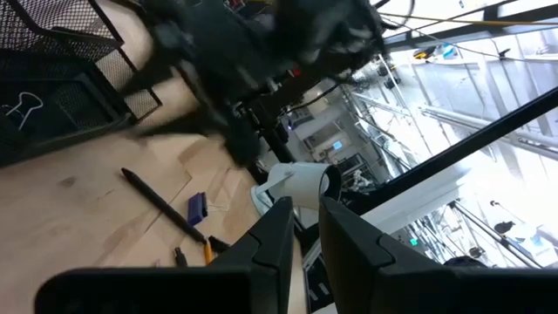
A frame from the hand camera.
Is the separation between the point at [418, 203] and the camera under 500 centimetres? Yep
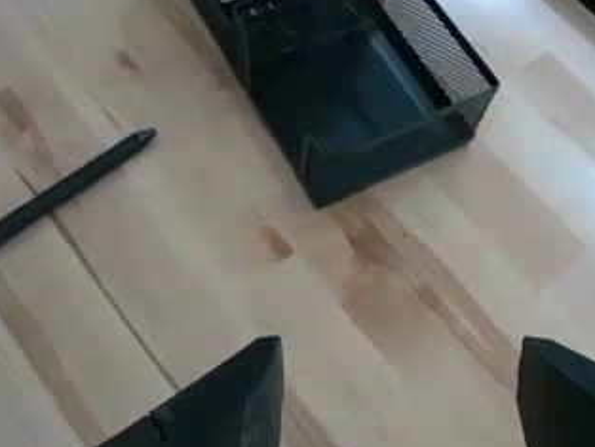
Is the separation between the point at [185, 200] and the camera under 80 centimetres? Yep
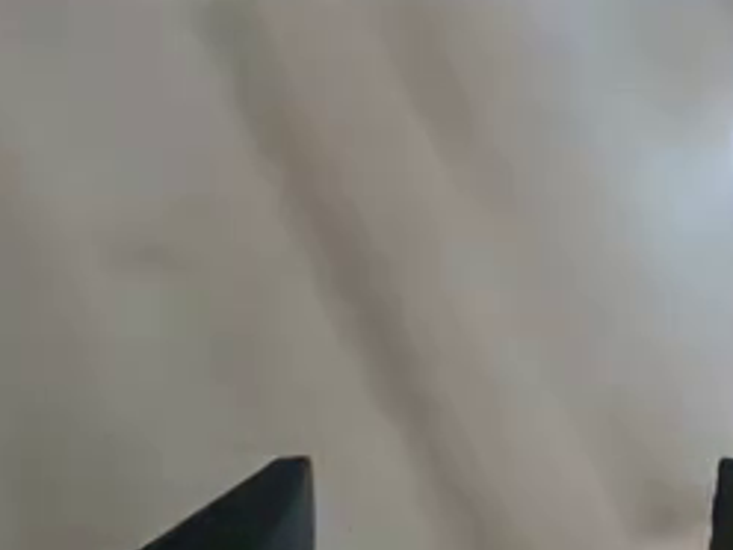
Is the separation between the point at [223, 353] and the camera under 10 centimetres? Nope
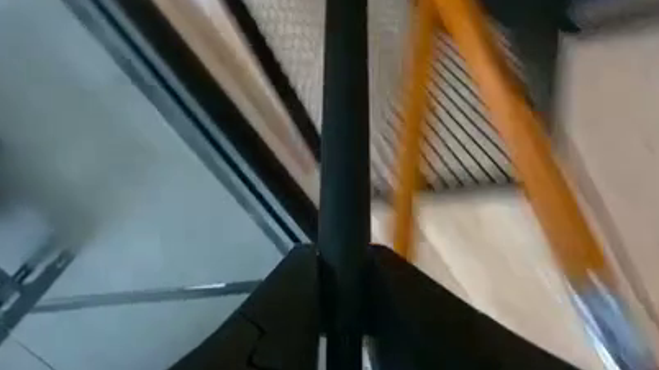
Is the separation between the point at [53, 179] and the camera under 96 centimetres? Nope
